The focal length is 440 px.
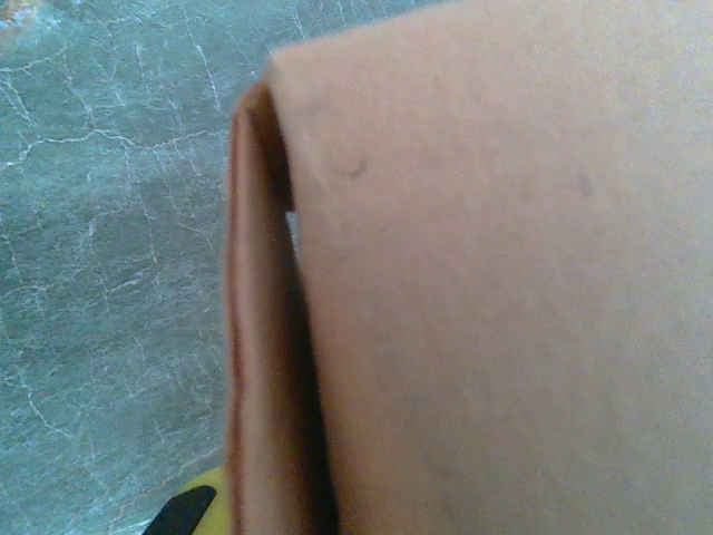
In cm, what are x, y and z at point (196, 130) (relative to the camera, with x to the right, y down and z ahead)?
(-5.3, -4.7, 14.9)

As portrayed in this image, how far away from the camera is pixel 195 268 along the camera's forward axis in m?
0.150

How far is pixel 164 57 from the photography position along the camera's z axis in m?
0.141

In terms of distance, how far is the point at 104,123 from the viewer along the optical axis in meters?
0.131

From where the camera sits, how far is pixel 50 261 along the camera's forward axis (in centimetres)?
12.4

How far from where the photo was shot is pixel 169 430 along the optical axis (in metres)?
0.147

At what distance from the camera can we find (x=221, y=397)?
15.8 centimetres

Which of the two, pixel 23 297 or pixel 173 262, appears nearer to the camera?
pixel 23 297

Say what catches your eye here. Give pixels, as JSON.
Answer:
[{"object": "box", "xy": [501, 289]}]

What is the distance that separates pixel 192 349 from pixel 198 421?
0.026 meters

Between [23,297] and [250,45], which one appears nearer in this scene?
[23,297]

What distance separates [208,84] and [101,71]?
0.033 metres

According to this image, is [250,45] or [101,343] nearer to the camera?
[101,343]

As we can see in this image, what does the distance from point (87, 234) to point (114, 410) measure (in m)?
0.055

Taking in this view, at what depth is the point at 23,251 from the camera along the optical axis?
0.120 m

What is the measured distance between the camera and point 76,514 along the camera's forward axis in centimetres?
13.0

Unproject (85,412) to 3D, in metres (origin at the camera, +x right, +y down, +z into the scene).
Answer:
(-0.080, 0.043, 0.131)

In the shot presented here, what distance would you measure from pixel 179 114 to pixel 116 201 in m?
0.036
